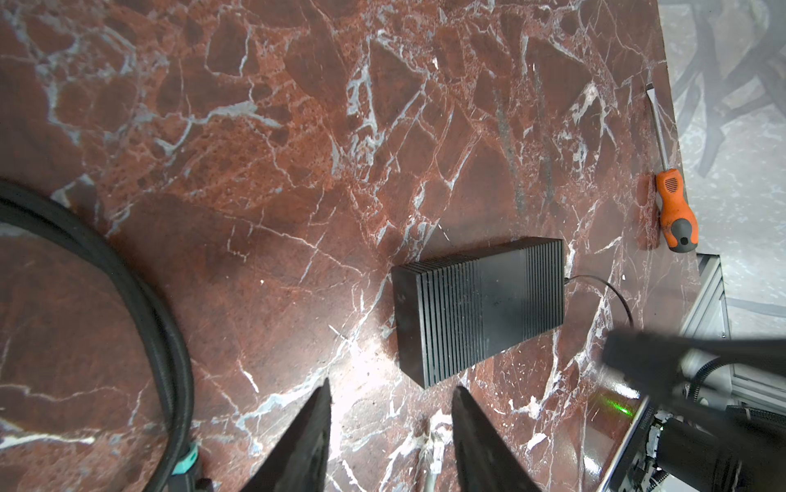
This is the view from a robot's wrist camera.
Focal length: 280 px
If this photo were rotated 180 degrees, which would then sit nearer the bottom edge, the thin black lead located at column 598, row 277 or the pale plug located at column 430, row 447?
The thin black lead.
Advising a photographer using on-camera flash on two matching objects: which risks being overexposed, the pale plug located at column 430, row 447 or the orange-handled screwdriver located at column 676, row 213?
The pale plug.
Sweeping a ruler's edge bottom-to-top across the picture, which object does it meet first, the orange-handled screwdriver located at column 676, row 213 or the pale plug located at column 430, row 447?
The pale plug.
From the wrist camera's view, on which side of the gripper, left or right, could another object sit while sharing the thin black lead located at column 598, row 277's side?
Right.
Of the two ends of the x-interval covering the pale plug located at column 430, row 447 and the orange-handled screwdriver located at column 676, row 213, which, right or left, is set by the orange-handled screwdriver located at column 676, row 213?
Right.
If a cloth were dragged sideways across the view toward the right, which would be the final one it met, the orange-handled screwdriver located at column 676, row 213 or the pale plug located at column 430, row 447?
The orange-handled screwdriver.
